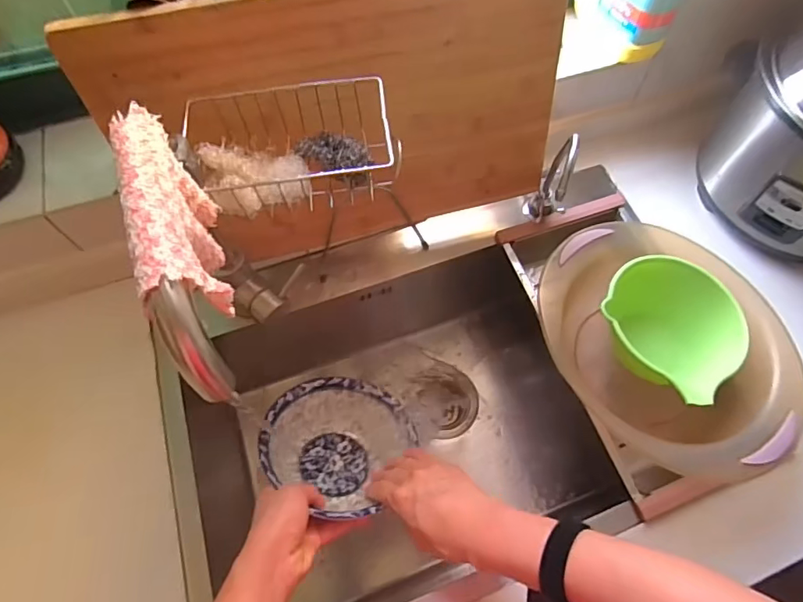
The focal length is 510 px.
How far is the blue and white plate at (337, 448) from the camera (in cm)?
60.2
